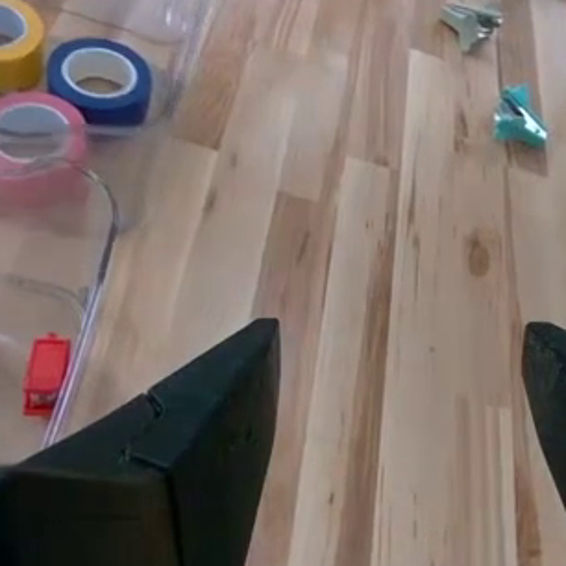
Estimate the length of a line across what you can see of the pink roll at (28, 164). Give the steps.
Actual size: about 6.7 cm
Edge pixels: (28, 93), (28, 206)
Size in pixels = 206 - 93 = 113 px
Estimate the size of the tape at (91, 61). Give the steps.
Actual size: about 6.0 cm
Edge pixels: (49, 82), (150, 82)
Size in pixels = 150 - 49 = 101 px
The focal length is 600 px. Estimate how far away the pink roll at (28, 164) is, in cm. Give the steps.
Distance from the camera = focal length * actual size / size in pixels = 600 * 6.7 / 113 = 35.6 cm
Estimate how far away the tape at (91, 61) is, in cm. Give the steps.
Distance from the camera = focal length * actual size / size in pixels = 600 * 6.0 / 101 = 35.6 cm
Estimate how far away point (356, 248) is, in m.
0.414
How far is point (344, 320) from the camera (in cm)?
38.4
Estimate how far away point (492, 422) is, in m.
0.383
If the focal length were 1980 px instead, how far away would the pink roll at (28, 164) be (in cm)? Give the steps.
Distance from the camera = focal length * actual size / size in pixels = 1980 * 6.7 / 113 = 117.4 cm
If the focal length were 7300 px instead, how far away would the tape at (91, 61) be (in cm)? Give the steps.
Distance from the camera = focal length * actual size / size in pixels = 7300 * 6.0 / 101 = 433.7 cm
